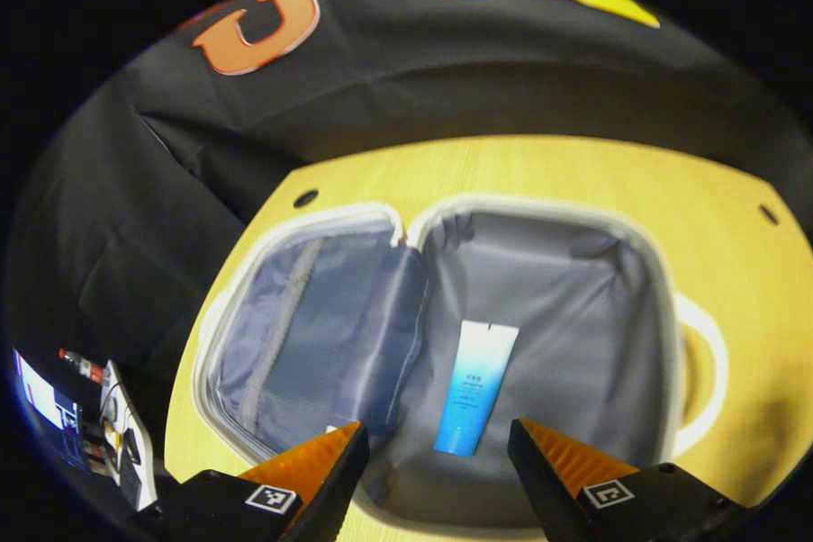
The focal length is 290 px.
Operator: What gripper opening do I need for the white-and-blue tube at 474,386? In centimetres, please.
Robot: 3.8 cm
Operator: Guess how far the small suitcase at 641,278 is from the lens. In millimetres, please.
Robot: 194 mm
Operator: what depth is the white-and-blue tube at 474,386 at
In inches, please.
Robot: 8.3 in
